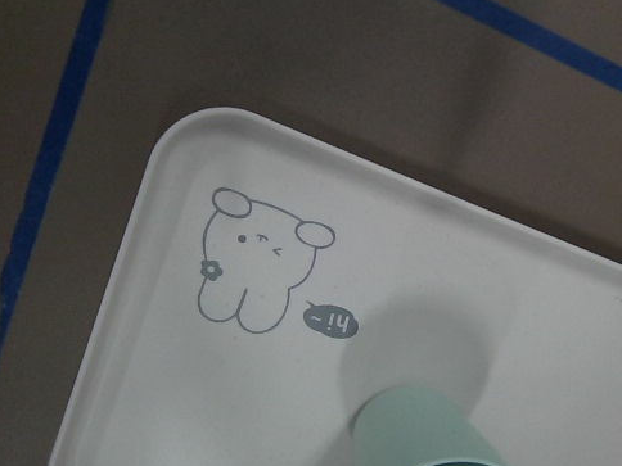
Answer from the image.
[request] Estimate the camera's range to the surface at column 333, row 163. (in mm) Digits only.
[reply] 270
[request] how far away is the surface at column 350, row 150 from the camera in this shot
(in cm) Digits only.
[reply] 27.2
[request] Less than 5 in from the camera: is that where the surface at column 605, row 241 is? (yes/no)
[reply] no
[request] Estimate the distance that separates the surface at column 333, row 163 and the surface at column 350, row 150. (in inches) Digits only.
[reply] 0.4
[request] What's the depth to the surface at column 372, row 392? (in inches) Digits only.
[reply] 11.9
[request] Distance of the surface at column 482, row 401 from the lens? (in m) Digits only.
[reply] 0.308
